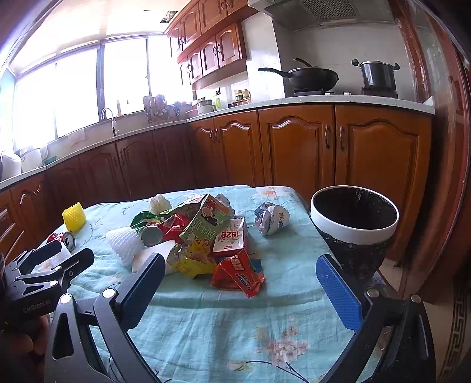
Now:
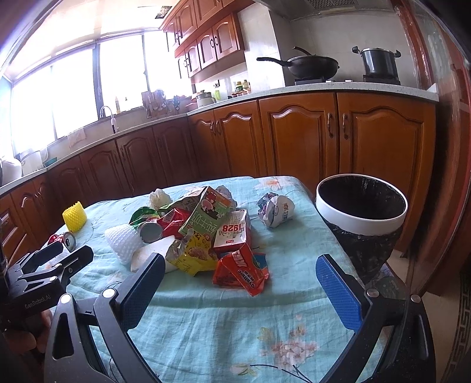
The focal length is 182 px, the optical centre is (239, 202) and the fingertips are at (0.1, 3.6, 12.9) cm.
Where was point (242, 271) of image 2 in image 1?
[239, 274]
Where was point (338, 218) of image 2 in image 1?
[331, 228]
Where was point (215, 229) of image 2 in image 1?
[214, 235]
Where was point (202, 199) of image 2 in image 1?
[203, 206]
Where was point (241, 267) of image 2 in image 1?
[239, 271]
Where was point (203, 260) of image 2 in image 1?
[202, 263]
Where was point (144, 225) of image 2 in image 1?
[145, 229]
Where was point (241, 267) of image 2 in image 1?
[238, 271]
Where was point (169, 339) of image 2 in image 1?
[168, 337]
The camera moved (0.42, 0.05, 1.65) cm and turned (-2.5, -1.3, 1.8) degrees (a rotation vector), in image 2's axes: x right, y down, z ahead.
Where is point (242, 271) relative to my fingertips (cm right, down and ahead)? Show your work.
Match in image 1: (239, 274)
Lens distortion: small
With the camera's turn undone = (239, 274) rotated by (2.5, 1.3, -1.8) degrees = (245, 265)
Disparity in y = 265 − 271 = -6 px, too small to triangulate
Estimated depth ≈ 18.1 cm
Right of the camera ≈ 0.3 cm
Down from the camera ≈ 7.2 cm
From the fingertips = (right, down, depth) − fingertips = (0.3, 7.2, 18.1) − (0.1, 3.6, 12.9) = (0.2, 3.6, 5.2) cm
Between the fingers? no
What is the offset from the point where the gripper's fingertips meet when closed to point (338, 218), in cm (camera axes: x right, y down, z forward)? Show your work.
Match in image 1: (331, 228)
Lens distortion: too large to triangulate
Estimated depth ≈ 26.3 cm
Right of the camera ≈ 16.1 cm
Down from the camera ≈ 2.6 cm
From the fingertips = (right, down, depth) − fingertips = (16.1, 2.6, 26.3) − (0.1, 3.6, 12.9) = (16.0, -1.0, 13.4) cm
Between the fingers? no
